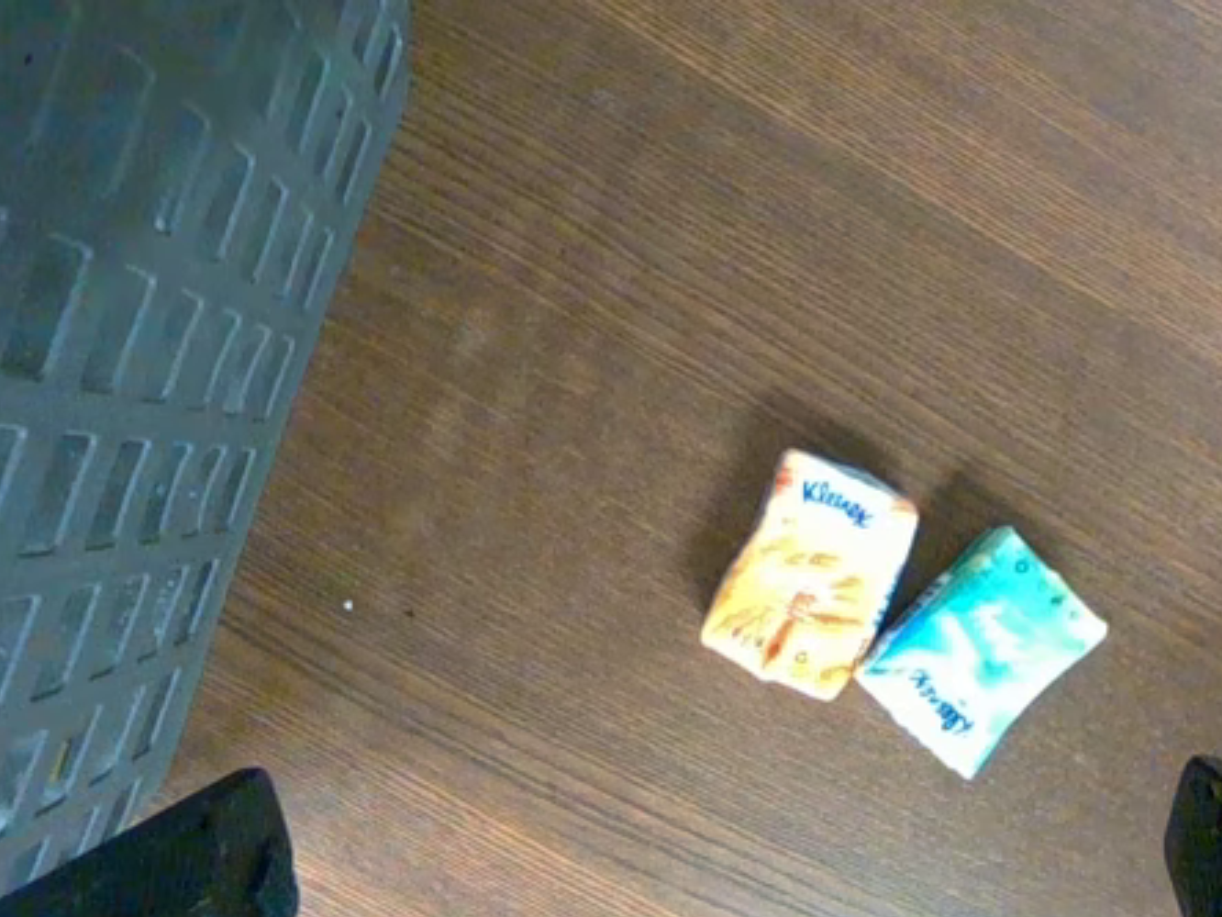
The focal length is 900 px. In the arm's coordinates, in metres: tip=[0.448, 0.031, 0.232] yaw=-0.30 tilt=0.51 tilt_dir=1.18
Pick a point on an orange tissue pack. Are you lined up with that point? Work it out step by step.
Orange tissue pack: pixel (807, 576)
Going straight down, the gripper lands at: (702, 624)
Offset right in the image ≈ 0.036 m
Offset up in the image ≈ 0.016 m
Image right, in the arm's axes = (cos(yaw), sin(yaw)) = (cos(-0.30), sin(-0.30)) = (0.955, -0.296)
Image up, in the arm's axes = (-sin(yaw), cos(yaw)) = (0.296, 0.955)
Move = offset right × image right + offset up × image up = 0.036 × (0.955, -0.296) + 0.016 × (0.296, 0.955) = (0.039, 0.005) m
Target = tip + move = (0.448, 0.031) + (0.039, 0.005) = (0.487, 0.036) m
Distance to move = √(0.039² + 0.005²) = 0.039 m
Lined up (within 0.02 m)? 0.039 ≥ 0.02, so no
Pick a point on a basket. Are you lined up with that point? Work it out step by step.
Basket: pixel (75, 414)
Going straight down, the gripper lands at: (702, 624)
Offset right in the image ≈ -0.128 m
Offset up in the image ≈ 0.052 m
Image right, in the arm's axes = (cos(yaw), sin(yaw)) = (cos(-0.30), sin(-0.30)) = (0.955, -0.296)
Image up, in the arm's axes = (-sin(yaw), cos(yaw)) = (0.296, 0.955)
Move = offset right × image right + offset up × image up = -0.128 × (0.955, -0.296) + 0.052 × (0.296, 0.955) = (-0.107, 0.088) m
Target = tip + move = (0.448, 0.031) + (-0.107, 0.088) = (0.341, 0.119) m
Distance to move = √((-0.107)² + 0.088²) = 0.139 m
Lined up (within 0.02 m)? 0.139 ≥ 0.02, so no
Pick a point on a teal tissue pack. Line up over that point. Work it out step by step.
Teal tissue pack: pixel (981, 654)
Going straight down, the gripper lands at: (702, 624)
Offset right in the image ≈ 0.095 m
Offset up in the image ≈ -0.010 m
Image right, in the arm's axes = (cos(yaw), sin(yaw)) = (cos(-0.30), sin(-0.30)) = (0.955, -0.296)
Image up, in the arm's axes = (-sin(yaw), cos(yaw)) = (0.296, 0.955)
Move = offset right × image right + offset up × image up = 0.095 × (0.955, -0.296) + (-0.010) × (0.296, 0.955) = (0.088, -0.038) m
Target = tip + move = (0.448, 0.031) + (0.088, -0.038) = (0.536, -0.007) m
Distance to move = √(0.088² + (-0.038)²) = 0.096 m
Lined up already (within 0.02 m)? 0.096 ≥ 0.02, so no
